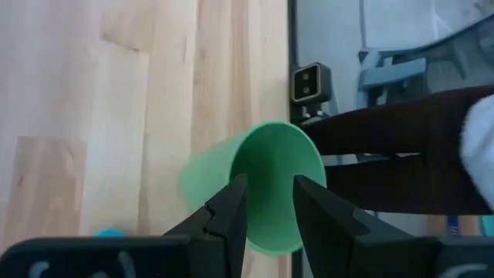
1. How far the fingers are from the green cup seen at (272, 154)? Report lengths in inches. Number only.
5
